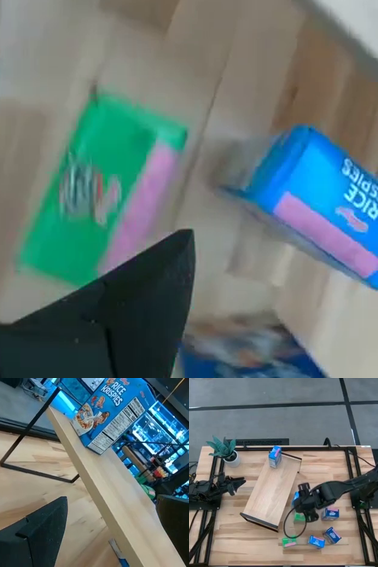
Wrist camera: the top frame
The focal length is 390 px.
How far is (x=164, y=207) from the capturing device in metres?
0.274

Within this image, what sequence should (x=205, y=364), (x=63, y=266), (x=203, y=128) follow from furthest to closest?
(x=203, y=128) → (x=205, y=364) → (x=63, y=266)

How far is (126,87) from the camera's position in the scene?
0.875 feet

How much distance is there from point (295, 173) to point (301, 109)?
0.141 m

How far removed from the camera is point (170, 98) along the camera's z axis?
26.9cm

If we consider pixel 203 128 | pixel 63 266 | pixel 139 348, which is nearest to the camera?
pixel 139 348

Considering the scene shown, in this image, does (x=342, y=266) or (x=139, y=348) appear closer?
(x=139, y=348)

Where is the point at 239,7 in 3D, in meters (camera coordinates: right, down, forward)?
(0.036, -0.128, 0.270)

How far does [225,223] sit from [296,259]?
61 mm

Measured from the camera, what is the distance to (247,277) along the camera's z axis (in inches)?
11.10

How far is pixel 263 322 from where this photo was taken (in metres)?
0.278

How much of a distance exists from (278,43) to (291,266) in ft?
0.536

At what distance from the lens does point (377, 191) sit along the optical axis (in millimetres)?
157

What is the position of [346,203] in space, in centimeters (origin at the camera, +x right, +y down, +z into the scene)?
(6.5, 0.6, 15.5)

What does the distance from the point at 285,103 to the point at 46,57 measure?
16.1cm

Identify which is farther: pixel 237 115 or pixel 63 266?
pixel 237 115

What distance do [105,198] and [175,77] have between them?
0.485 feet

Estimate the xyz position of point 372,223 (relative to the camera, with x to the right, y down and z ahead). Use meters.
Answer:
(0.078, 0.015, 0.156)

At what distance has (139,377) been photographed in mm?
71

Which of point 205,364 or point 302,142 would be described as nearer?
point 302,142

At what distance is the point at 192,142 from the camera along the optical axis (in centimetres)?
27.2

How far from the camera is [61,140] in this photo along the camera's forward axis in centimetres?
26.6

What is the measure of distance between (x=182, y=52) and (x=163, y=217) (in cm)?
11.3
